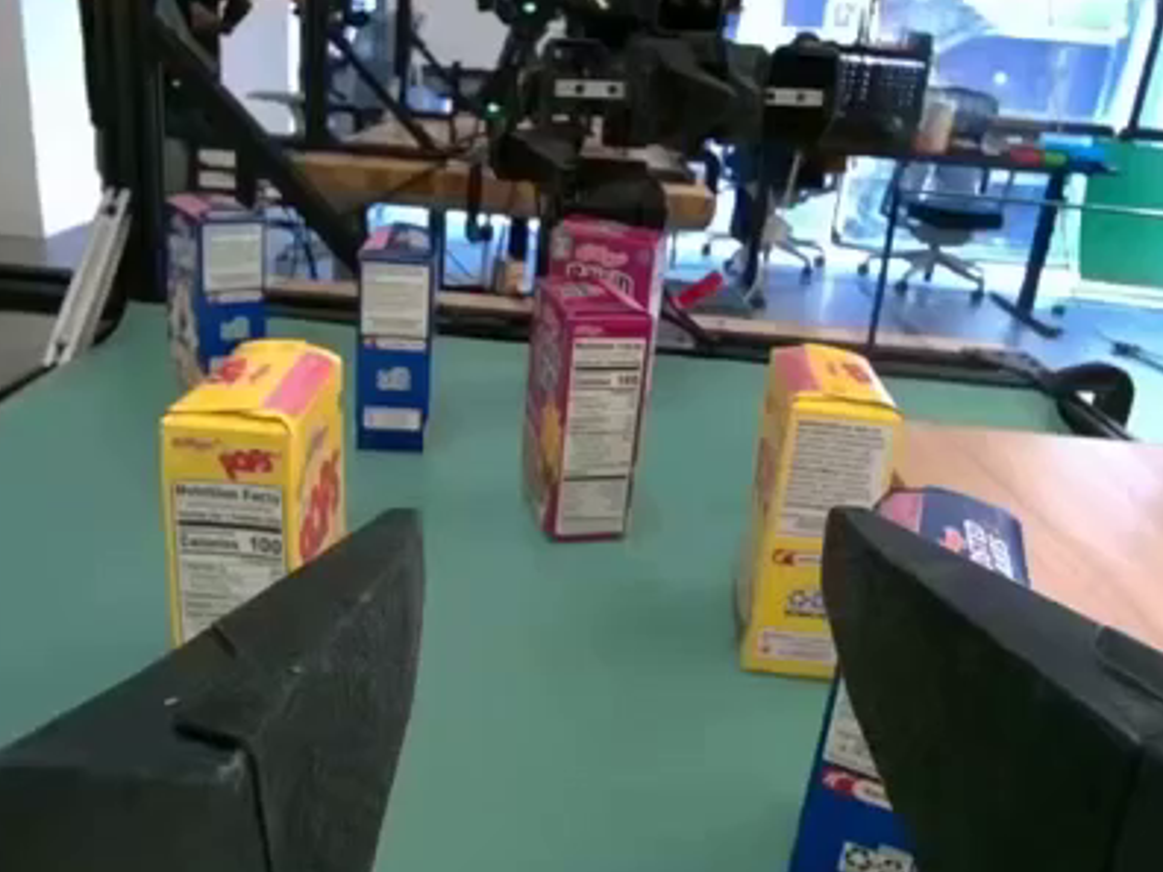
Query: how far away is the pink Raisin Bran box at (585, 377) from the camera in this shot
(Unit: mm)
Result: Looks like 456 mm.
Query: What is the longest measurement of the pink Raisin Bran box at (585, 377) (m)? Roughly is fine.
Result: I'd guess 0.13 m.
